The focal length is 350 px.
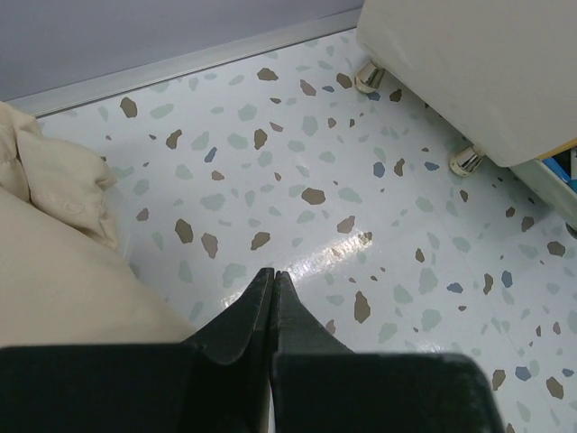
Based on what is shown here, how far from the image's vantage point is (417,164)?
1.121ft

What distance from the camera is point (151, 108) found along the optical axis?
0.302 meters

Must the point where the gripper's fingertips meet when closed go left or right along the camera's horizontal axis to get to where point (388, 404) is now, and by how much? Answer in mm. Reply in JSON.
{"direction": "right", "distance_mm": 16}

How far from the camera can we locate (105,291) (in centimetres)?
13.9

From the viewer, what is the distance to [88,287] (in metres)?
0.137

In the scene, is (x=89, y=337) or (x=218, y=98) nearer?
(x=89, y=337)

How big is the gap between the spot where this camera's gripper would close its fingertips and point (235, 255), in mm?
139

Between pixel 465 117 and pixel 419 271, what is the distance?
0.133 m

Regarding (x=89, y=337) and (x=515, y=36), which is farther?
(x=515, y=36)

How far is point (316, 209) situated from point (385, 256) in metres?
0.073

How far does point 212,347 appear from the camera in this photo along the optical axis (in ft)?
0.232

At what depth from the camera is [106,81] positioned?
0.985 ft

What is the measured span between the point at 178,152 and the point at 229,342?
0.250m

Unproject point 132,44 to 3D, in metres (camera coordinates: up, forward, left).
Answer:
(0.146, 0.291, 0.136)

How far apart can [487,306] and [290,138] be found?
0.234 m

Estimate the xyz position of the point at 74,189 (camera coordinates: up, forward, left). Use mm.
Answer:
(13, 149, 94)

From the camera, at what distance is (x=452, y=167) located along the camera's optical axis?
342 millimetres

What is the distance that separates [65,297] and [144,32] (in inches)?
9.60

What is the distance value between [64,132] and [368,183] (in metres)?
0.261

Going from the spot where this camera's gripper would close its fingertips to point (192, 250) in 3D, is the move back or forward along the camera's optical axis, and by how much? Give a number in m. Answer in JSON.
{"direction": "forward", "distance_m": 0.128}

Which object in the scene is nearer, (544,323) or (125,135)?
(125,135)

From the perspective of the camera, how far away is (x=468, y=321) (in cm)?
30.7

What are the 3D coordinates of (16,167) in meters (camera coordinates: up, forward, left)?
(0.023, 0.153, 0.122)

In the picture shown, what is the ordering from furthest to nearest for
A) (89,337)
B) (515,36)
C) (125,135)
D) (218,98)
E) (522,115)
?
(218,98) → (125,135) → (522,115) → (515,36) → (89,337)

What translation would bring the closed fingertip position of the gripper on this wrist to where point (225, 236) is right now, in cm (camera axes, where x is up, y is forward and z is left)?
(1.0, 13.6, 4.7)

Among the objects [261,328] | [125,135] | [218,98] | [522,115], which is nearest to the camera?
[261,328]

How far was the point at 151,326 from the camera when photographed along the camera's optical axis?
140 mm
